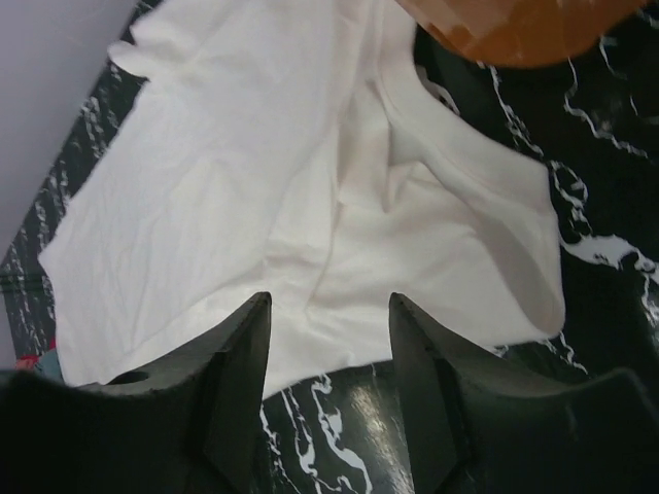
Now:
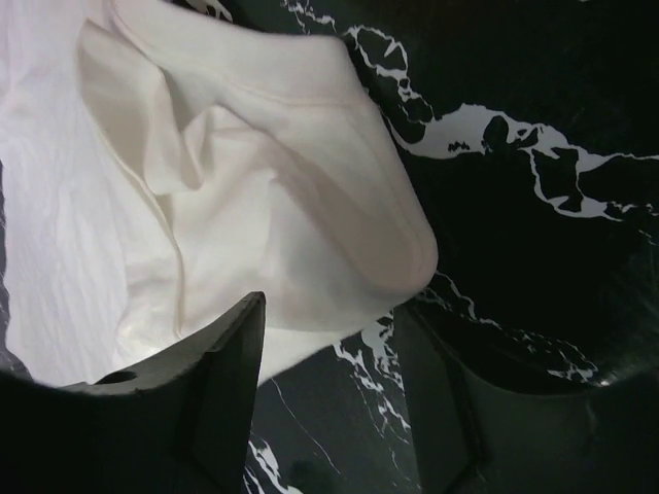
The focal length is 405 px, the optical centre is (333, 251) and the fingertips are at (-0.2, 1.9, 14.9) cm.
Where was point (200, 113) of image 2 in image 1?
[406, 163]
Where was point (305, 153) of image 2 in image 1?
[491, 224]
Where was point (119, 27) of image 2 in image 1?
[378, 89]
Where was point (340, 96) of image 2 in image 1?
[532, 198]
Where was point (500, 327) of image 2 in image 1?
[587, 373]
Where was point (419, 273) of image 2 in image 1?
[549, 324]
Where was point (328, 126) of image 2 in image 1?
[517, 213]
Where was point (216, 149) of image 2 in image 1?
[407, 190]
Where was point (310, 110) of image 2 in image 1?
[506, 198]
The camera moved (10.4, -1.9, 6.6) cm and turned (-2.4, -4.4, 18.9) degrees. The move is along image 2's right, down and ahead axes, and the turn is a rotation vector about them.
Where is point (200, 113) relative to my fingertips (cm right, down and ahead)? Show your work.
Same point in image 1: (406, 163)
Lens distortion: small
Corrected for the turn = (406, 163) rotated by (2.4, 4.4, -18.9) degrees = (403, 119)
Disparity in x = 403 - 200 = 203 px
Pixels from centre = 403 - 333 = 70 px
Depth = (focal length * move right - pixels from centre * move ahead) / disparity = (405 * 10.4 - 70 * 6.6) / 203 = (4212 - 462) / 203 = 3750 / 203 = 18.5 cm
Right of the camera = (x - centre x) * depth / focal length = (200 - 333) * 18.5 / 405 = -6.1 cm
Down from the camera = (y - centre y) * depth / focal length = (113 - 251) * 18.5 / 405 = -6.3 cm
From the fingertips = (right, down, depth) - fingertips = (-6.1, -6.3, 18.5) - (-0.2, 1.9, 14.9) = (-5.9, -8.2, 3.6) cm
Between the fingers? no
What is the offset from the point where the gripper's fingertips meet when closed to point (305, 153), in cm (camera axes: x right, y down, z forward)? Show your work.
Same point in image 1: (491, 224)
Lens distortion: small
Corrected for the turn = (491, 224) rotated by (2.4, 4.4, -18.9) degrees = (508, 149)
Disparity in x = 508 - 305 = 203 px
Pixels from centre = 508 - 333 = 175 px
Depth = (focal length * move right - pixels from centre * move ahead) / disparity = (405 * 10.4 - 175 * 6.6) / 203 = (4212 - 1155) / 203 = 3057 / 203 = 15.1 cm
Right of the camera = (x - centre x) * depth / focal length = (305 - 333) * 15.1 / 405 = -1.0 cm
Down from the camera = (y - centre y) * depth / focal length = (153 - 251) * 15.1 / 405 = -3.7 cm
From the fingertips = (right, down, depth) - fingertips = (-1.0, -3.7, 15.1) - (-0.2, 1.9, 14.9) = (-0.8, -5.6, 0.2) cm
Between the fingers? no
